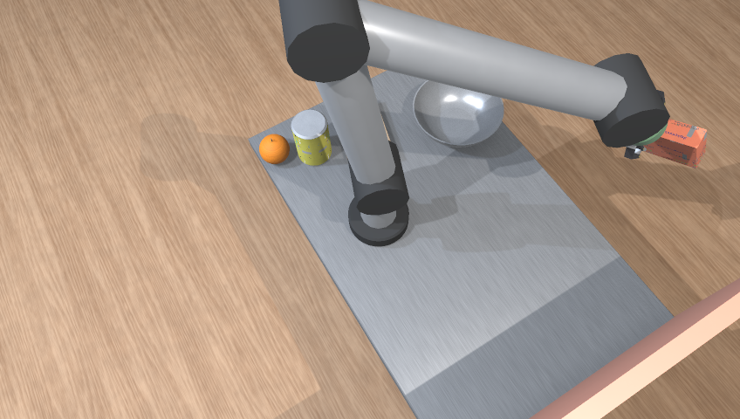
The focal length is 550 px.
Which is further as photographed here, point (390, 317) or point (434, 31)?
point (390, 317)

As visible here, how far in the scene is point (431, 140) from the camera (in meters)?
1.225

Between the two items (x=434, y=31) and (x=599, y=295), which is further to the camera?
(x=599, y=295)

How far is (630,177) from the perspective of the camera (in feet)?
6.150

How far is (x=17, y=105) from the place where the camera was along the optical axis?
2.073 metres

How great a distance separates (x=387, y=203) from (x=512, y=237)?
11.90 inches

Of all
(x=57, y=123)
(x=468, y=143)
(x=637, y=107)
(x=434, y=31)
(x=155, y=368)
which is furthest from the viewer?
(x=57, y=123)

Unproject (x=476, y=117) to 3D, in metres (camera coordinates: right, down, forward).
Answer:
(0.238, -0.207, 1.244)

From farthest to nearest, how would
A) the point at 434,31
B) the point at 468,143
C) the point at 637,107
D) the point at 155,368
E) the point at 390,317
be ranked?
the point at 155,368, the point at 468,143, the point at 390,317, the point at 637,107, the point at 434,31

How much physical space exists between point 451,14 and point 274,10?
0.720 meters

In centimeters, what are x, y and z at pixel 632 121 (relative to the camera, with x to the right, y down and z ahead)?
(36.8, -12.3, 77.7)

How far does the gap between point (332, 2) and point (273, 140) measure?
59.7 centimetres

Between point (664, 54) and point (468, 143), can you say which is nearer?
point (468, 143)

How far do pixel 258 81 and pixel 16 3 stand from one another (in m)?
1.144

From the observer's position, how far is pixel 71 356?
1.646 meters

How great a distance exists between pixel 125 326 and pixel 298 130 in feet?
3.196

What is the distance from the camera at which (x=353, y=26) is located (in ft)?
1.936

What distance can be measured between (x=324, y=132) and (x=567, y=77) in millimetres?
519

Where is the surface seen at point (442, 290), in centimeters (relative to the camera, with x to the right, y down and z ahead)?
(14.1, 15.6, 107.0)

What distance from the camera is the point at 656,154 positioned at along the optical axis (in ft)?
3.463

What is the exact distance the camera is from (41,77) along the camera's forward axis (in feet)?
6.991

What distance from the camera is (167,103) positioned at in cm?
206.0

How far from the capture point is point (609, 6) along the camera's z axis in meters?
2.229
